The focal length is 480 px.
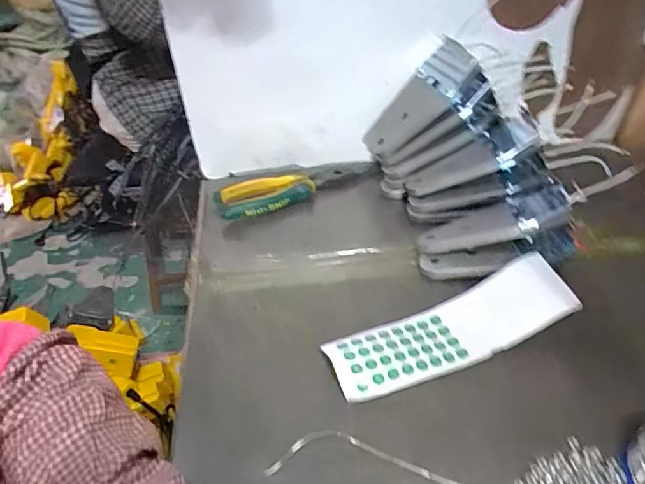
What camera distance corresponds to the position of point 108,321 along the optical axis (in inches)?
31.44

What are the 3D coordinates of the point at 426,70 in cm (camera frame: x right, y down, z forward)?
(11.4, -18.8, 52.2)

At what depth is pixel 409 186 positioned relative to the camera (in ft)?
1.722

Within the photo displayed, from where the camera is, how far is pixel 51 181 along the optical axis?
5.807 ft

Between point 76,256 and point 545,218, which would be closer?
point 545,218

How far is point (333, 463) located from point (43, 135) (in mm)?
2015

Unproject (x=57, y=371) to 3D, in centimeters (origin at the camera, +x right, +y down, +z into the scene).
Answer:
(-17.4, 8.5, 31.3)

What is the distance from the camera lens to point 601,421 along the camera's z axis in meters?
0.353

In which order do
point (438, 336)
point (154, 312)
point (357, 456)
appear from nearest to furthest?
point (357, 456) < point (438, 336) < point (154, 312)

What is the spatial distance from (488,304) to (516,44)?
0.301 m

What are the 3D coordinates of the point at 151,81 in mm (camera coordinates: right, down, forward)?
(-364, -341, 1013)

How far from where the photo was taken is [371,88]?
0.531 metres

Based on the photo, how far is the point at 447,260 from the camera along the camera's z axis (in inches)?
18.07

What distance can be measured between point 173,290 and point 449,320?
4.042ft

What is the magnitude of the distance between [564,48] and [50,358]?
1.921 feet

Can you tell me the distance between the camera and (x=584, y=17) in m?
0.518

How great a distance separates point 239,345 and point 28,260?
1573mm

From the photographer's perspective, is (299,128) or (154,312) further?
(154,312)

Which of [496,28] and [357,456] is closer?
[357,456]

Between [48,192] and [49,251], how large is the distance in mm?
239

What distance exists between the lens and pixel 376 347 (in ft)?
1.286

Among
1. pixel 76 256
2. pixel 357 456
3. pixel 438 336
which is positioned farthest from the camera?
pixel 76 256

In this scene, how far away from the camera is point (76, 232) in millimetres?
1732
